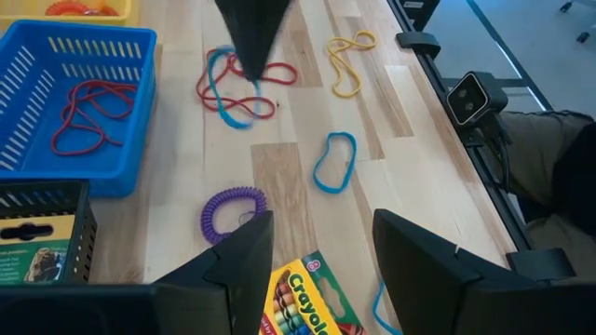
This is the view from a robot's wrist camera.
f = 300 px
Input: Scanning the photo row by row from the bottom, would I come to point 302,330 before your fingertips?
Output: Yes.
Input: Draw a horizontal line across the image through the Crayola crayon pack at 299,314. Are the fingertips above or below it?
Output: Above.
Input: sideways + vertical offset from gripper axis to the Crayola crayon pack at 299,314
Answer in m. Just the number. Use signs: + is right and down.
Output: -0.011, 0.113
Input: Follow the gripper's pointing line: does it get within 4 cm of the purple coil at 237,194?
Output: No.
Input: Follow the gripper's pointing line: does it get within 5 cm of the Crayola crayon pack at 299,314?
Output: No.
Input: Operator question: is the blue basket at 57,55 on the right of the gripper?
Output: No.
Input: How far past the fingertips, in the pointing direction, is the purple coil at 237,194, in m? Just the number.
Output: 0.141
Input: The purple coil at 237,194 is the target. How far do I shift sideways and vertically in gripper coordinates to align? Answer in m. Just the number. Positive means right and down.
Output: -0.065, 0.052
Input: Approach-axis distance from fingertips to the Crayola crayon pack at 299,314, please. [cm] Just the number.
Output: 6.8
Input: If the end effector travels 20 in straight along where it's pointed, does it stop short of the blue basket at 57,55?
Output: No.
